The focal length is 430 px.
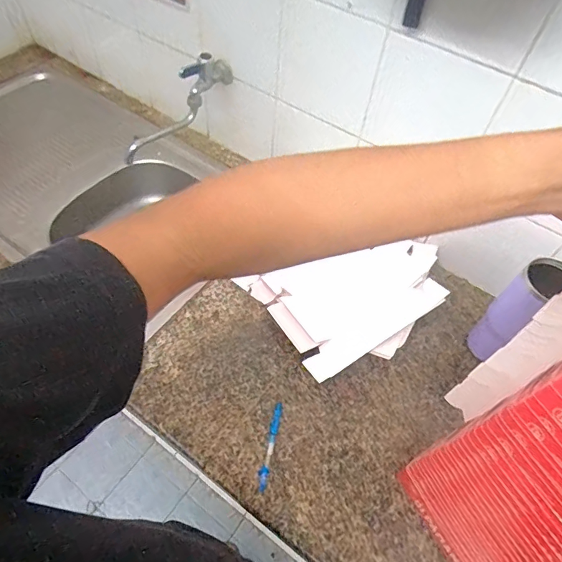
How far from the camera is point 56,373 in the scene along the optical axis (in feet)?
0.807

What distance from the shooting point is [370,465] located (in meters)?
0.664

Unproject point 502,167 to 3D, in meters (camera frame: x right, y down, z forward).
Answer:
(0.120, -0.062, 0.237)

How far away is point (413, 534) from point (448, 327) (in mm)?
352

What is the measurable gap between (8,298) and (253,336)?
0.569 m

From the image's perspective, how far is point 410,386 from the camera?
2.411 ft

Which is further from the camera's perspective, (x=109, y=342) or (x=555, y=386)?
(x=555, y=386)

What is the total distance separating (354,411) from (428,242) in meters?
0.362

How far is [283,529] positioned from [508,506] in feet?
1.021

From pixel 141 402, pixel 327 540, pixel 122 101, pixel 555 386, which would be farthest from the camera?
pixel 122 101

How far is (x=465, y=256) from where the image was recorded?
82.2 centimetres

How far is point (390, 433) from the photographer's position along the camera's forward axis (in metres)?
0.691

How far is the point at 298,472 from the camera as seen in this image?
649 mm

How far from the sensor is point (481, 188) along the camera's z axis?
242 mm

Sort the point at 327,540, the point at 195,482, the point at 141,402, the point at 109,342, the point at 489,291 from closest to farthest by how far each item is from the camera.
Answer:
the point at 109,342 < the point at 327,540 < the point at 141,402 < the point at 489,291 < the point at 195,482

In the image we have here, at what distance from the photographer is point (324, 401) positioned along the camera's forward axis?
71.1 cm

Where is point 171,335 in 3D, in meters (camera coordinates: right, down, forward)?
(-0.197, 0.098, 0.762)

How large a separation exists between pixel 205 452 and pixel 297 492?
15.3 cm

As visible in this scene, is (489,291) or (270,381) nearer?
(270,381)

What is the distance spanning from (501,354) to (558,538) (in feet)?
0.645

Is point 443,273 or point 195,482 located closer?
point 443,273

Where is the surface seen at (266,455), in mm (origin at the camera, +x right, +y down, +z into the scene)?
(-23, 272, 660)

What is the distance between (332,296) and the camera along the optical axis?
0.790 meters
